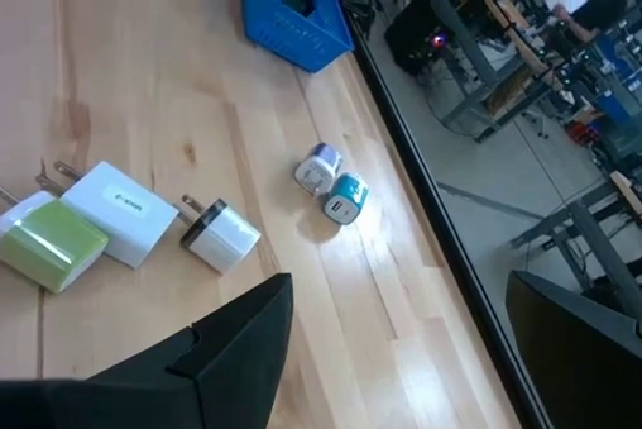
1. does the gripper need to shift left to line up with the green charger near x=41, y=238
a. No
b. Yes
b
2. Before grasping the white plug near x=220, y=238, does the gripper need to go left?
a. Yes
b. No
a
3. remaining gripper advance to the green charger near x=41, y=238?
a. 11.4 cm
b. 6.3 cm
c. 3.5 cm
b
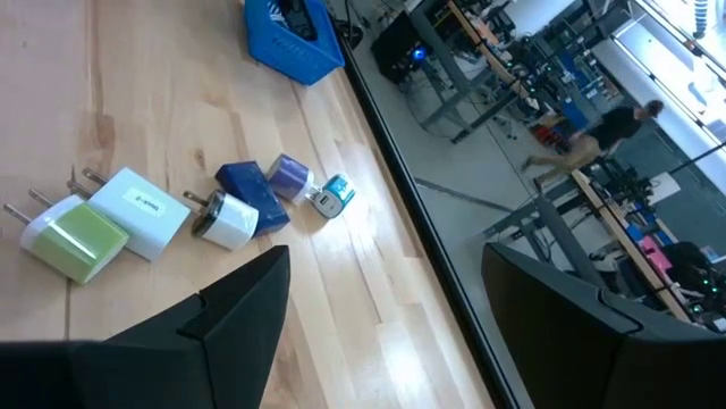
4. does the gripper need to shift left to line up with the green charger near x=72, y=238
a. No
b. Yes
b
5. Before grasping the white charger near x=225, y=223, does the gripper need to go left?
a. No
b. Yes
b
6. remaining gripper advance to the green charger near x=72, y=238?
a. 10.1 cm
b. 4.0 cm
c. 6.4 cm
c
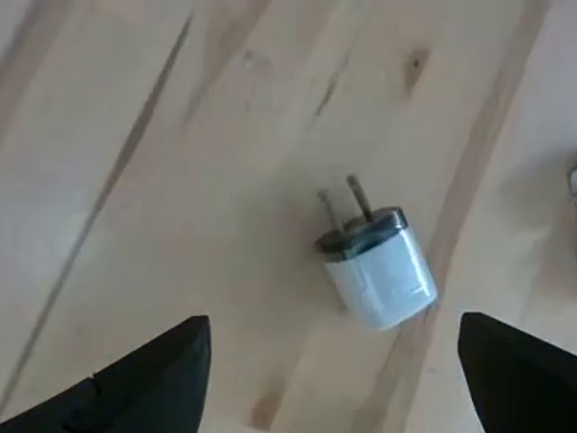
7. does the gripper need to shift left to line up with the white charger near x=368, y=247
a. Yes
b. No
b
8. remaining gripper advance to the white charger near x=368, y=247?
a. 7.2 cm
b. 3.6 cm
c. 5.1 cm
c
